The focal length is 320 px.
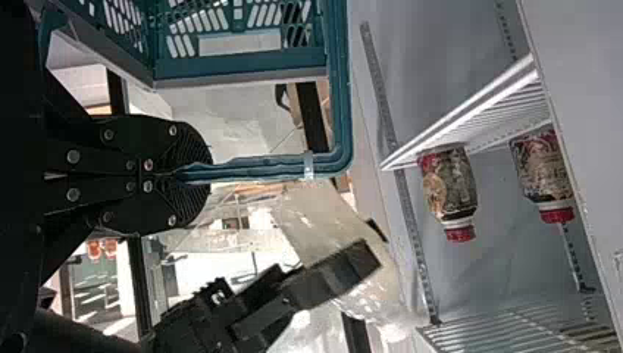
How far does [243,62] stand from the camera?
0.36 meters

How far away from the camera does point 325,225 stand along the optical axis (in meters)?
0.26

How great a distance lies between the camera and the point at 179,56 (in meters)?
0.37

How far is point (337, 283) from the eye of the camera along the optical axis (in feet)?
0.75
